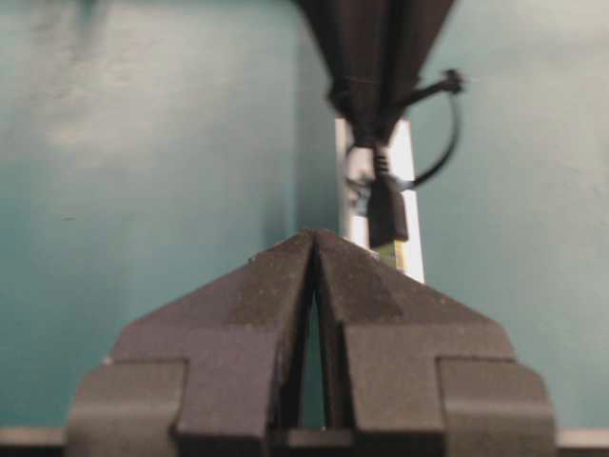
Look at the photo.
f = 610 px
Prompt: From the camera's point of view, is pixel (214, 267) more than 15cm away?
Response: yes

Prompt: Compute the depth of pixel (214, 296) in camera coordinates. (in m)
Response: Around 0.095m.

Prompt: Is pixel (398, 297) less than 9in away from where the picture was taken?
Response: yes

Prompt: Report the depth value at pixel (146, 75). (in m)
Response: Its depth is about 0.331m.

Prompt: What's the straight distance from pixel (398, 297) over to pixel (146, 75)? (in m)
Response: About 0.274m apart.

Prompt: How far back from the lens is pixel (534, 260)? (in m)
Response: 0.288m or so.

